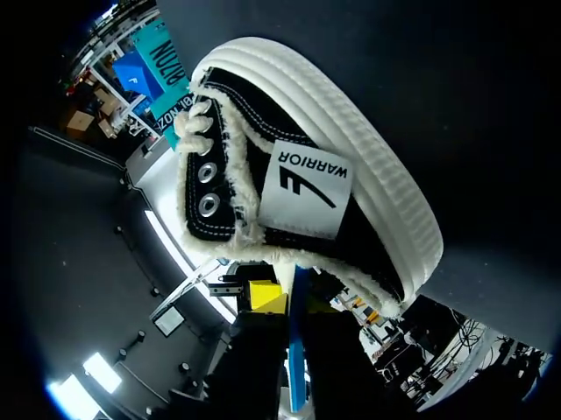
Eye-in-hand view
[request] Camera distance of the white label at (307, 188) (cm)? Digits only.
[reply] 7.8
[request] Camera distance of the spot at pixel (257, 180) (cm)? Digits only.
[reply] 8.2
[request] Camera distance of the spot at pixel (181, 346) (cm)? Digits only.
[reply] 232.2
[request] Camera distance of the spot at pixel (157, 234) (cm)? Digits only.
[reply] 286.0
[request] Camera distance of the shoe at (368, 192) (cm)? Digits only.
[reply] 7.8
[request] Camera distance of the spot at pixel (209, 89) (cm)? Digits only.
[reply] 8.3
